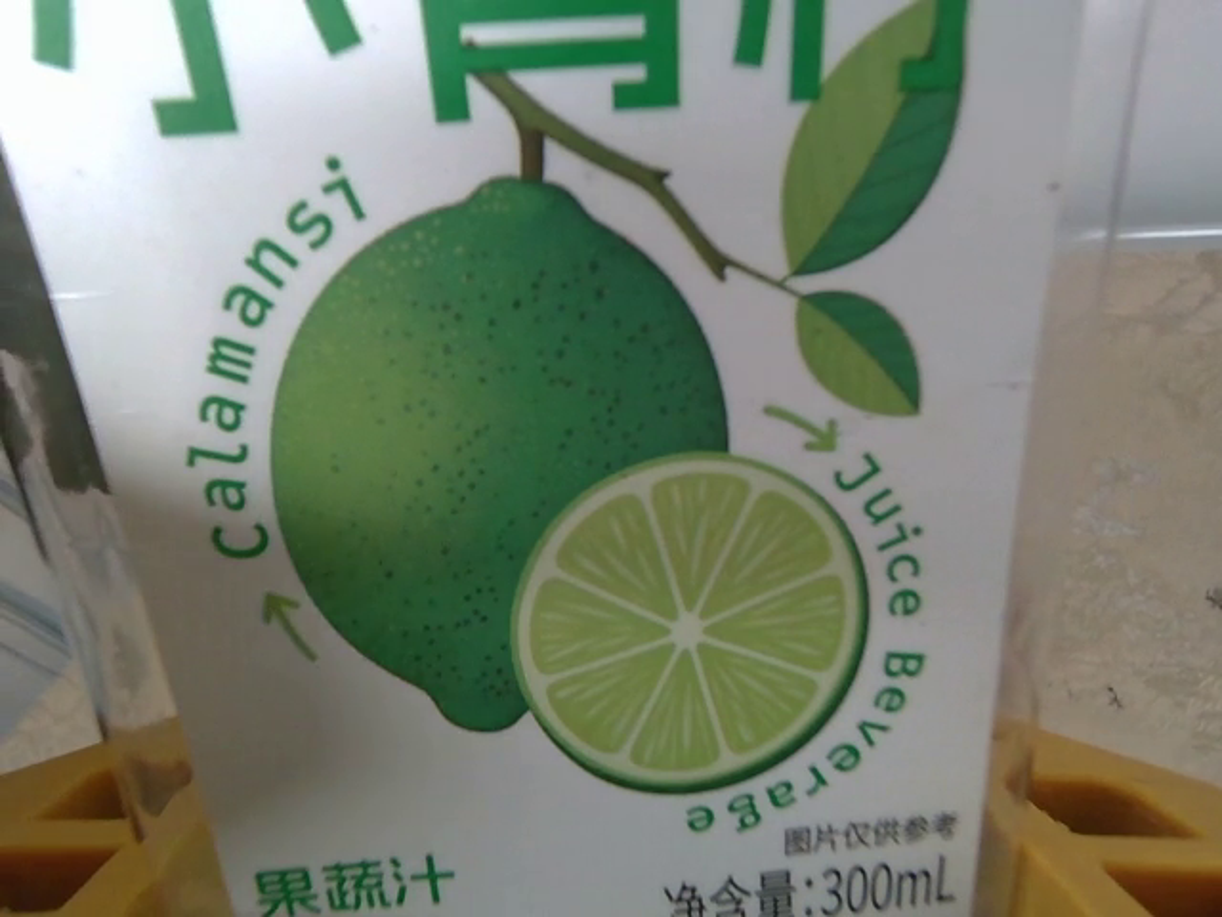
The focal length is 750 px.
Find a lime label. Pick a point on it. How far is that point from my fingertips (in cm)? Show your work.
Where the fingertips would meet: pixel (611, 725), depth ≈ 9.4 cm
Lime label: pixel (548, 358), depth ≈ 4.7 cm
Forward = object depth - fingertip depth = 4.7 - 9.4 = -4.7 cm
Right of the fingertips ≈ -0.4 cm
Down from the fingertips ≈ -4.0 cm
Straight-line distance = sqrt(forward^2 + right^2 + down^2) = sqrt((-4.7)^2 + (-0.4)^2 + (-4.0)^2) = 6.2 cm
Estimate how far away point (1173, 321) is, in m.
0.46
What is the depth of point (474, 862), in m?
0.06
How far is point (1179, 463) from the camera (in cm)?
39.9
